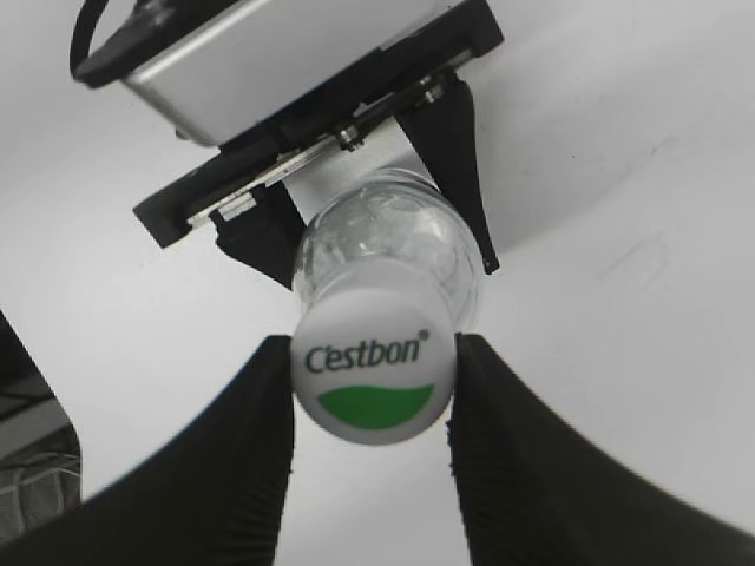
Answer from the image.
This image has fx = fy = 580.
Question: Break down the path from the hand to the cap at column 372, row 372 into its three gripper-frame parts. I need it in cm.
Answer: 0.1 cm to the left, 1.4 cm up and 1.6 cm back

